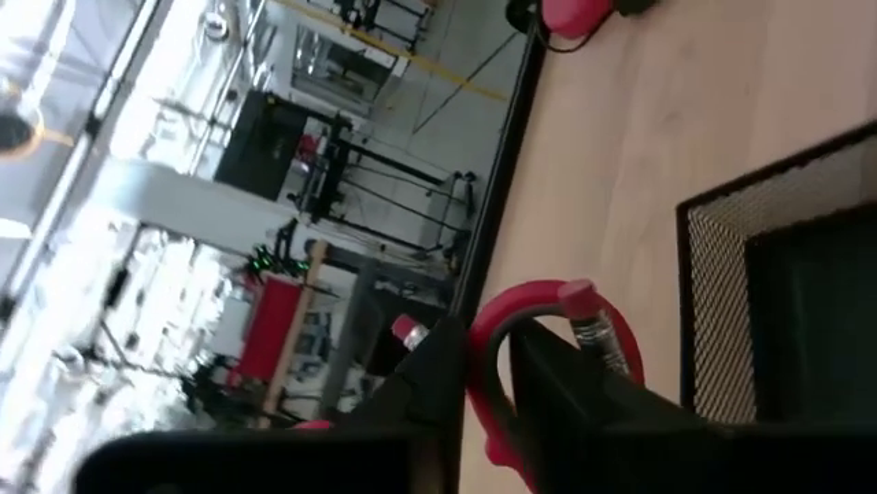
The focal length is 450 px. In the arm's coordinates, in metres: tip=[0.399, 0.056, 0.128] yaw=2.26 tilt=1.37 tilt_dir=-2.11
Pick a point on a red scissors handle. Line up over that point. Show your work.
Red scissors handle: at (550, 309)
Going straight down, the gripper lands at: (812, 451)
Error right in the image ~ 0.018 m, ignoring height (the point only appears left of the landing spot because of the viewpoint)
Error up in the image ~ -0.005 m, ignoring height (the point only appears above the landing spot because of the viewpoint)
Image right, in the arm's axes = (cos(yaw), sin(yaw)) = (cos(2.26), sin(2.26)) = (-0.636, 0.772)
Image up, in the arm's axes = (-sin(yaw), cos(yaw)) = (-0.772, -0.636)
Move = error right * image right + error up * image up = 0.018 * (-0.636, 0.772) + (-0.005) * (-0.772, -0.636) = (-0.008, 0.017) m
Target = tip + move = (0.399, 0.056) + (-0.008, 0.017) = (0.391, 0.073) m
Length of the move = sqrt((-0.008)**2 + 0.017**2) = 0.019 m
Lined up to begin with (within 0.02 m)? 0.019 < 0.02, so yes
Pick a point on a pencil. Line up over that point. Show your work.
Pencil: at (591, 330)
Going straight down, the gripper lands at: (812, 451)
Error right in the image ~ 0.024 m, ignoring height (the point only appears left of the landing spot because of the viewpoint)
Error up in the image ~ -0.012 m, ignoring height (the point only appears above the landing spot because of the viewpoint)
Image right, in the arm's axes = (cos(yaw), sin(yaw)) = (cos(2.26), sin(2.26)) = (-0.636, 0.772)
Image up, in the arm's axes = (-sin(yaw), cos(yaw)) = (-0.772, -0.636)
Move = error right * image right + error up * image up = 0.024 * (-0.636, 0.772) + (-0.012) * (-0.772, -0.636) = (-0.006, 0.026) m
Target = tip + move = (0.399, 0.056) + (-0.006, 0.026) = (0.393, 0.082) m
Length of the move = sqrt((-0.006)**2 + 0.026**2) = 0.027 m
Lined up to begin with (within 0.02 m)? 0.027 >= 0.02, so no
